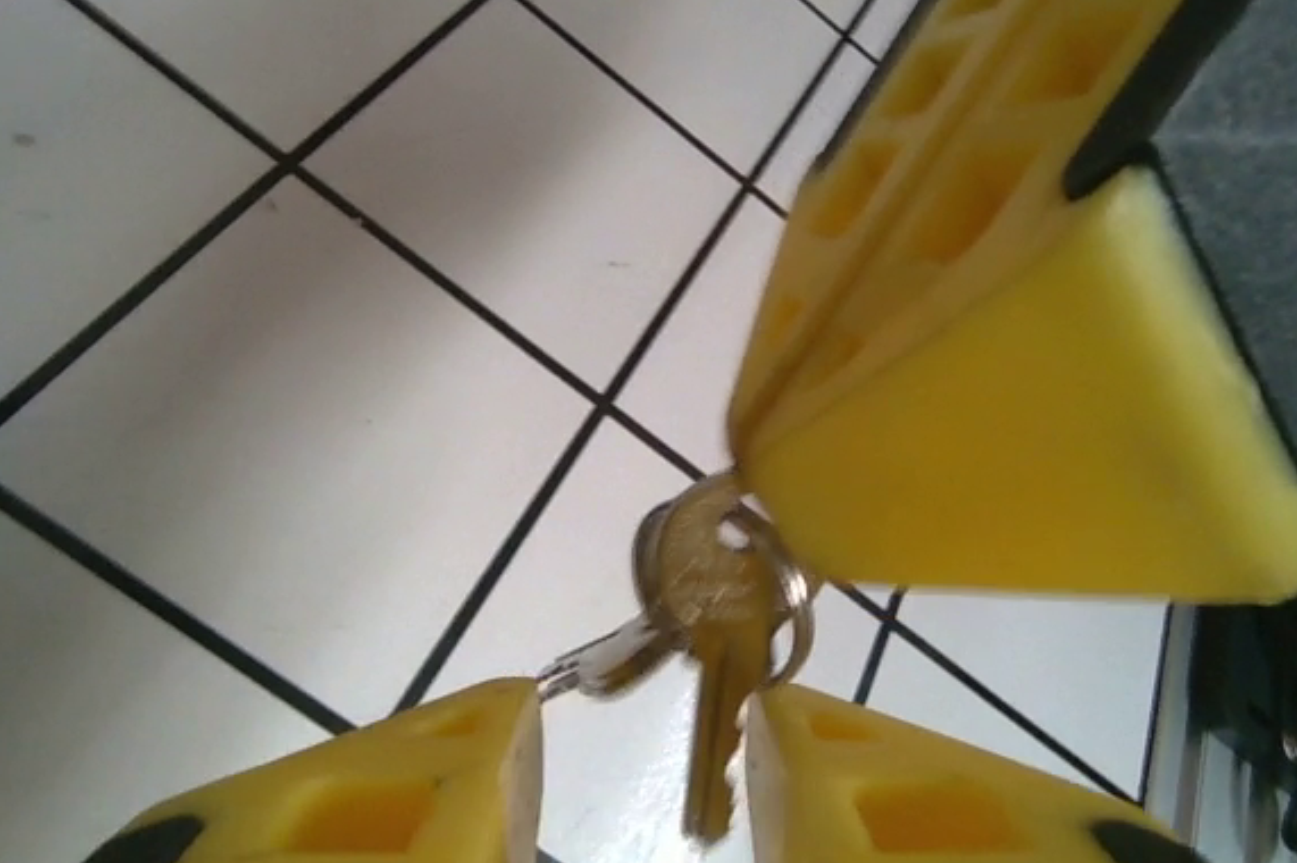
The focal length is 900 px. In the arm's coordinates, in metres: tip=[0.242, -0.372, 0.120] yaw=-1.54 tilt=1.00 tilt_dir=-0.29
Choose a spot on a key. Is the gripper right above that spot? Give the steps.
Key: at (707, 643)
Where the gripper would land: (406, 783)
Error right in the picture ≈ 0.006 m
Error up in the picture ≈ 0.009 m
Picture right, in the arm's axes = (cos(yaw), sin(yaw)) = (cos(-1.54), sin(-1.54)) = (0.031, -1.000)
Picture up, in the arm's axes = (-sin(yaw), cos(yaw)) = (1.000, 0.031)
Move = error right × picture right + error up × picture up = 0.006 × (0.031, -1.000) + 0.009 × (1.000, 0.031) = (0.009, -0.006) m
Goal = tip + move = (0.242, -0.372) + (0.009, -0.006) = (0.251, -0.378) m
Length of the move = √(0.009² + (-0.006)²) = 0.011 m
Lined up (within 0.02 m)? 0.011 < 0.02, so yes
